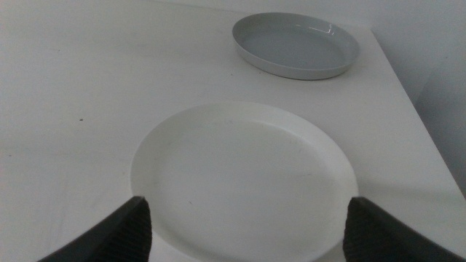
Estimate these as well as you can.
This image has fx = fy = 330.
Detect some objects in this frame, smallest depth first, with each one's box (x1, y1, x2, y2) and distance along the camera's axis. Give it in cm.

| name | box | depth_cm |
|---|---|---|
| white plate | [131, 102, 358, 262] | 28.7 |
| white plate | [232, 13, 360, 80] | 50.7 |

